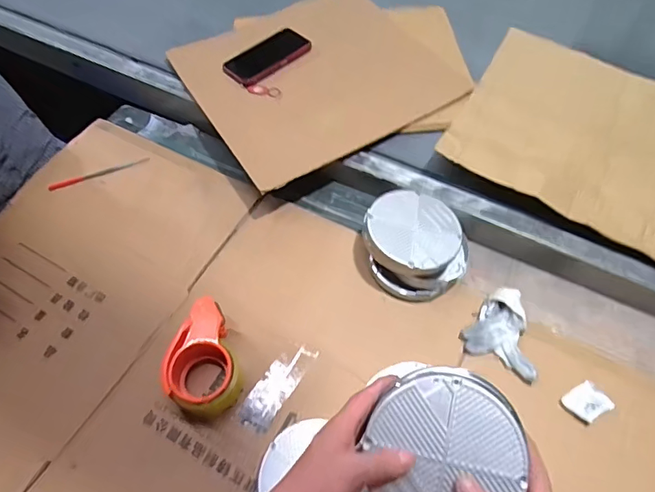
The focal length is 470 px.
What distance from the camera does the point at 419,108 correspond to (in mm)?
822

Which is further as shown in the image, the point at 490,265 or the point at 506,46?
the point at 506,46

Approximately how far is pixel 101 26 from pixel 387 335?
0.863 m

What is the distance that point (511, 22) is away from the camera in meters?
0.909

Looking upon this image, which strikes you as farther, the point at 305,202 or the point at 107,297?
the point at 305,202

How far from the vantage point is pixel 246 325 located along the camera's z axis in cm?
68.3

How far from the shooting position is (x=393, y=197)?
0.708 m

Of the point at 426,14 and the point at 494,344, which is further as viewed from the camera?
the point at 426,14

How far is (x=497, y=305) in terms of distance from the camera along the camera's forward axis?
0.680 m

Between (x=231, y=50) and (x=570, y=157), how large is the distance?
620mm

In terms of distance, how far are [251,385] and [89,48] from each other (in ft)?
2.476

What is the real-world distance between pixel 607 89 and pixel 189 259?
0.758 m

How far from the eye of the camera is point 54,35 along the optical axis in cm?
94.5

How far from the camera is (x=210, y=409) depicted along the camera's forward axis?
59.9 centimetres

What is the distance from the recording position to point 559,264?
68.7 cm

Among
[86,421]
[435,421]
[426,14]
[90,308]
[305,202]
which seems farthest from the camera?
[426,14]

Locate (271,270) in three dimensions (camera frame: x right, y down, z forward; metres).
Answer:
(-0.086, 0.038, 0.726)

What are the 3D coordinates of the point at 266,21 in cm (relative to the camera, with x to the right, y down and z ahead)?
(-11.9, -44.3, 93.4)

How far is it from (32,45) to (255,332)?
28.98 inches

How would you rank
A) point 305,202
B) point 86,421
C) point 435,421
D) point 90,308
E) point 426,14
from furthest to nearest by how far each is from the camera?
point 426,14, point 305,202, point 90,308, point 86,421, point 435,421

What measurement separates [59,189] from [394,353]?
24.76 inches

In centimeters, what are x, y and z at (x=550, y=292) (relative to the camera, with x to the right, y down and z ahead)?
(33.4, 6.9, 70.9)

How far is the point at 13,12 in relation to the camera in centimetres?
91.3
